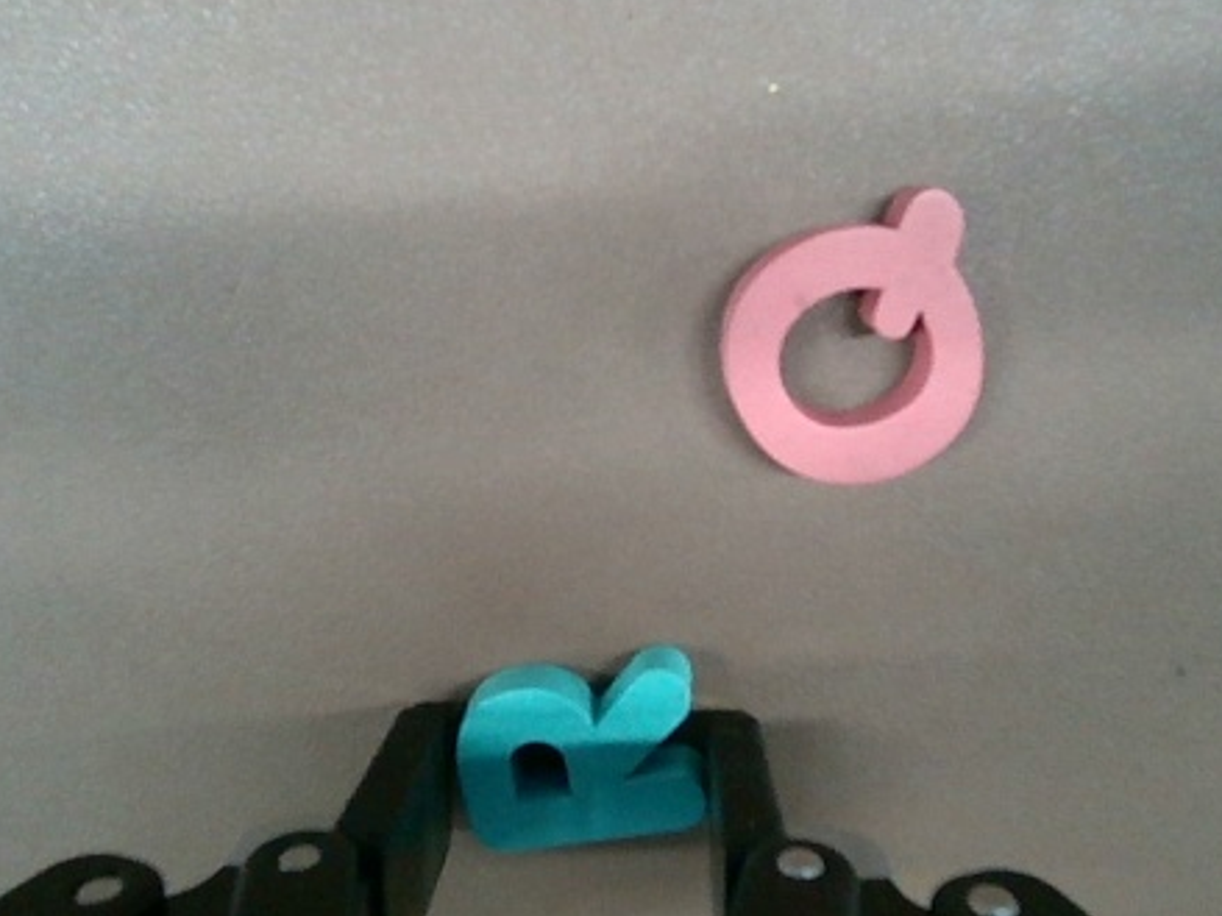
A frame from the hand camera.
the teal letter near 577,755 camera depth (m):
0.146
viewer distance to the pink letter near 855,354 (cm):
14.1
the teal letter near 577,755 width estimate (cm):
2.9
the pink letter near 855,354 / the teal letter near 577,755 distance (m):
0.066
